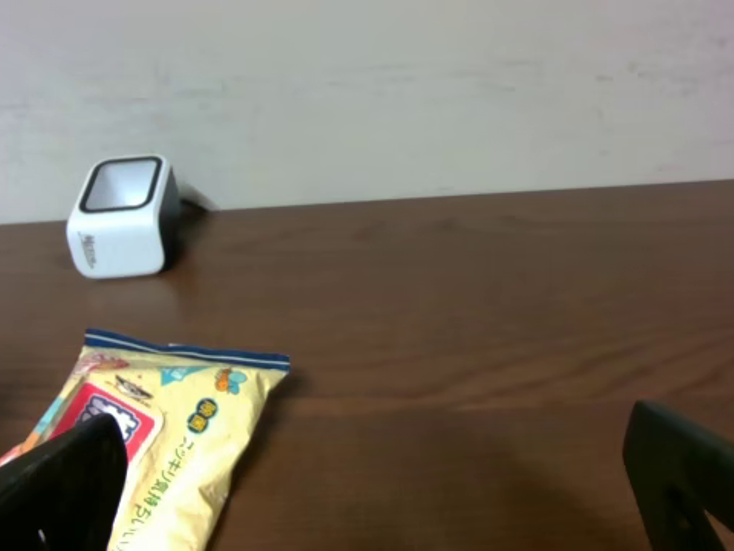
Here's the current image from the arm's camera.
Question: Quick one: depth of pixel 181,158 (cm)? Roughly is fine. Leave out the unit.
Answer: 58

Question: Quick one: depth of pixel 360,417 (cm)? Roughly is fine. Leave out the unit.
Answer: 31

Question: Quick one: depth of pixel 658,276 (cm)? Roughly is fine. Leave out the unit.
Answer: 43

